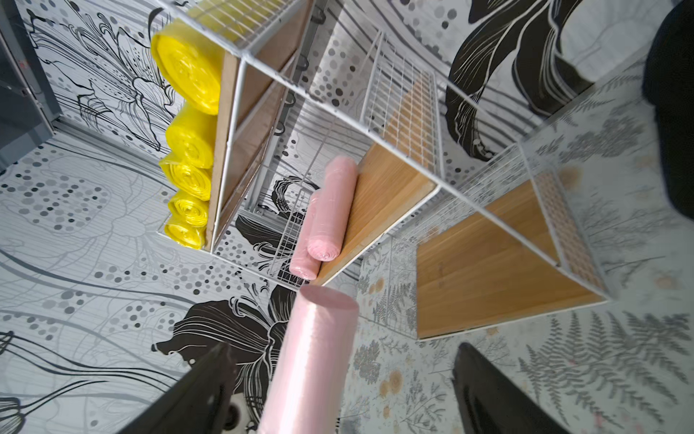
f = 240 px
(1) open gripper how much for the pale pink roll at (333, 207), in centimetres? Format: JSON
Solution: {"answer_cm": 4.6}
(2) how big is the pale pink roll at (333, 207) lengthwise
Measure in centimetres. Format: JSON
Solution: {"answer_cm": 15.7}
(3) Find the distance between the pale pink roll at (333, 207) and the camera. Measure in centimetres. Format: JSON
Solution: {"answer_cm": 33.3}
